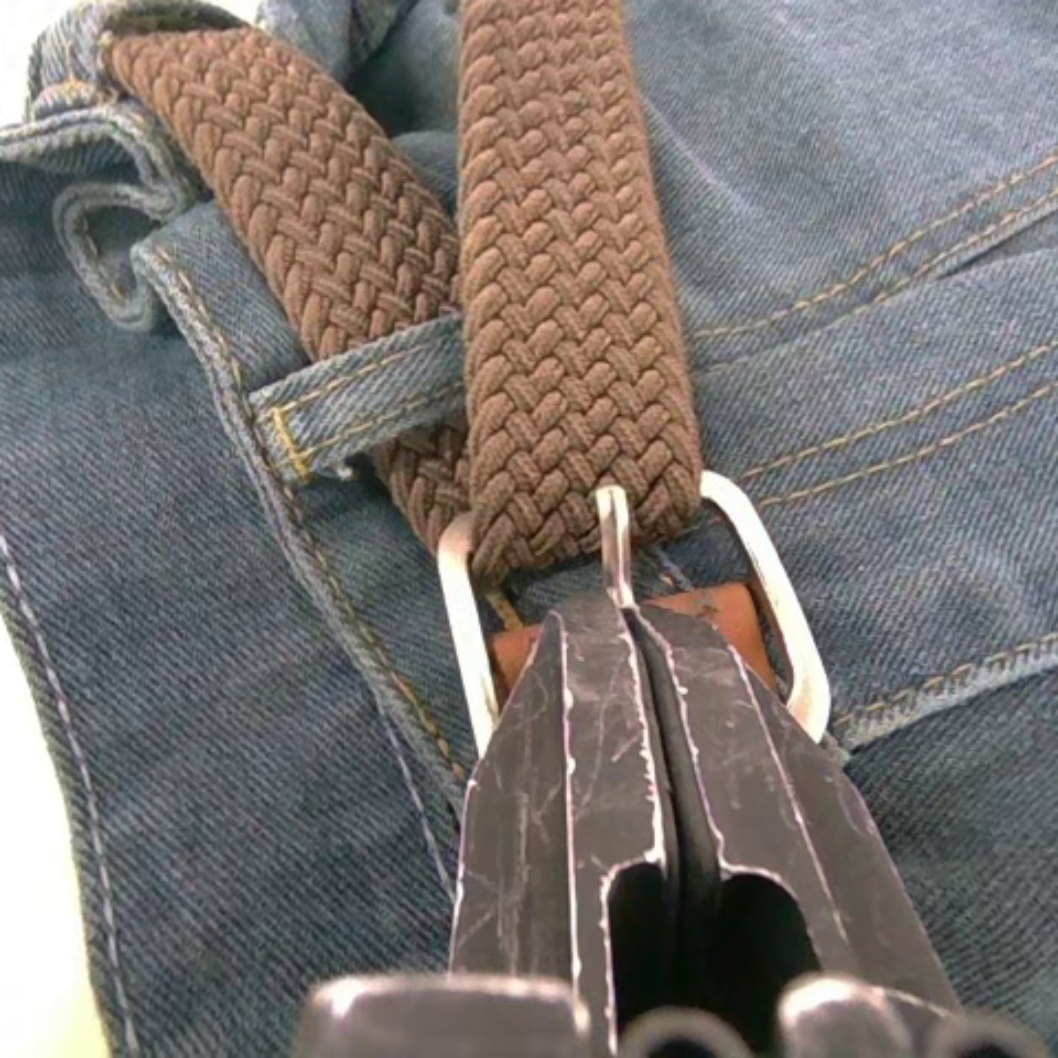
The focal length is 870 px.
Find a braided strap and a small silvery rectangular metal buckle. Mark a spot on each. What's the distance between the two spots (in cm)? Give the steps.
Braided strap: at (578, 373), depth ≈ 10.6 cm
Small silvery rectangular metal buckle: at (810, 695), depth ≈ 9.7 cm
Difference in the image plane ≈ 4.6 cm
Depth difference = 10.6 - 9.7 = 0.9 cm
Total distance = sqrt(difference in the image plane^2 + depth difference^2) = sqrt(4.6^2 + 0.9^2) = 4.7 cm
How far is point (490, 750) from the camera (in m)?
0.070
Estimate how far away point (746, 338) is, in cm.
12.8
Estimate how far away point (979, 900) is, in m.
0.092
